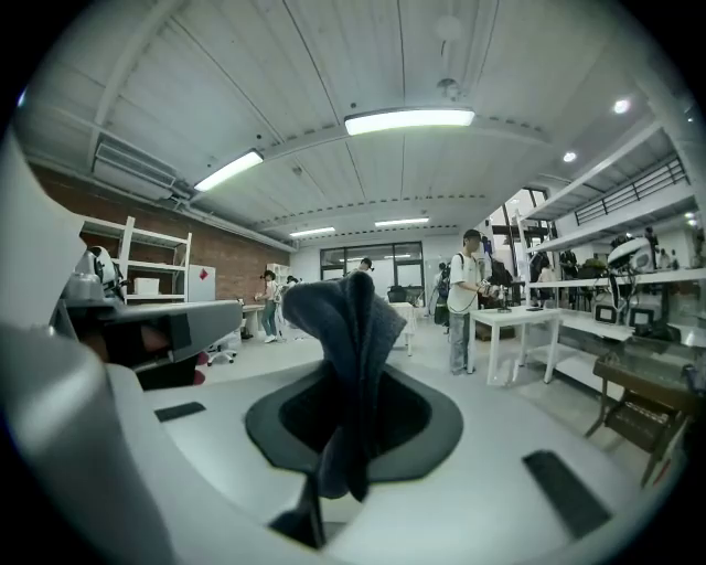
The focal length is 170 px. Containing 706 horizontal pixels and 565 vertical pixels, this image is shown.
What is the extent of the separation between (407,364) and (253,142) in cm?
358.0

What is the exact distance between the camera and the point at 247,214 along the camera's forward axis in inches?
137.51

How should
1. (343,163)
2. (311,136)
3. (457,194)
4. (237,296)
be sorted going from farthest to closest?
(237,296), (457,194), (343,163), (311,136)

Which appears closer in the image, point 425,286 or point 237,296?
point 237,296

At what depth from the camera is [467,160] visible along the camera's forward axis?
1.94 meters

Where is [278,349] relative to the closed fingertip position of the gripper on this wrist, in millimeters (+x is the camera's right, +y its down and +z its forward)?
(-1472, 1292, 2704)

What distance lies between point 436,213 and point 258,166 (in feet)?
12.92

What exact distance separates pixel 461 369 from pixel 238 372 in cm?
283.1

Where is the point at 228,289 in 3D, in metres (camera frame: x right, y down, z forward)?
(-3.057, 0.292, 3.387)

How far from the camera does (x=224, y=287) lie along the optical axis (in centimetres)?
327.8

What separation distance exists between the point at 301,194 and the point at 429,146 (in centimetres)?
237.1

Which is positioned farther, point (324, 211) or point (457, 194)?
point (324, 211)

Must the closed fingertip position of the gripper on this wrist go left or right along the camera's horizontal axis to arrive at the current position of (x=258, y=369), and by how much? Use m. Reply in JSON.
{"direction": "left", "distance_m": 1.375}

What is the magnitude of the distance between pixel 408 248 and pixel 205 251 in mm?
5336

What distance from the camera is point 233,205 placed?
2.96m

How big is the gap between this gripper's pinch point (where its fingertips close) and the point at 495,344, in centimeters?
171.3

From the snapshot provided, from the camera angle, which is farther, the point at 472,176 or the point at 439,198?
the point at 439,198

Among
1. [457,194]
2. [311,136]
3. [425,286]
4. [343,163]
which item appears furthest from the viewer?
[425,286]

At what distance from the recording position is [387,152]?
1.98 meters

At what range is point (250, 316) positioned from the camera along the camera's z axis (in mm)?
3441

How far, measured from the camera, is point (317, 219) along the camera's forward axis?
12.211 feet

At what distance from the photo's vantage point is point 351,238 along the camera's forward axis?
17.572ft

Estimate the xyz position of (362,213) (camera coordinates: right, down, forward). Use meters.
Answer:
(0.103, -1.396, 3.509)

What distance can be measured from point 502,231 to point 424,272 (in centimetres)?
333.9

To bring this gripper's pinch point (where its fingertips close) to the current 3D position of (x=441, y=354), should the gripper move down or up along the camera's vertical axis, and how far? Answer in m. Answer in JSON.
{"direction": "down", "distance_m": 1.156}

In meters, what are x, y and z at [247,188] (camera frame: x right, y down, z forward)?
(-1.990, -1.616, 2.489)

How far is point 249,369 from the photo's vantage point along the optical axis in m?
1.92
